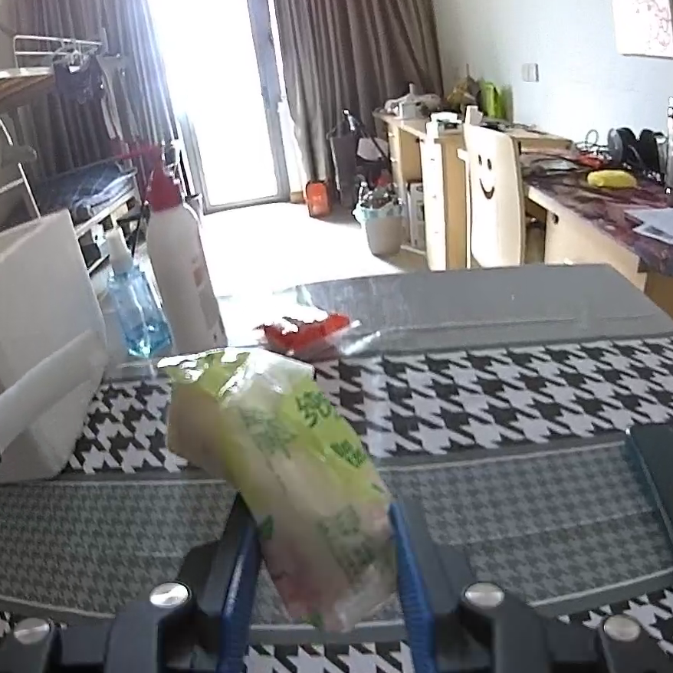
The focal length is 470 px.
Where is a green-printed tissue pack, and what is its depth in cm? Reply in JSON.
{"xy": [294, 471], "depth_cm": 10.6}
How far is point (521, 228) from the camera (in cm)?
91.4
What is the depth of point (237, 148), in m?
3.435
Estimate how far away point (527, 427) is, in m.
0.300
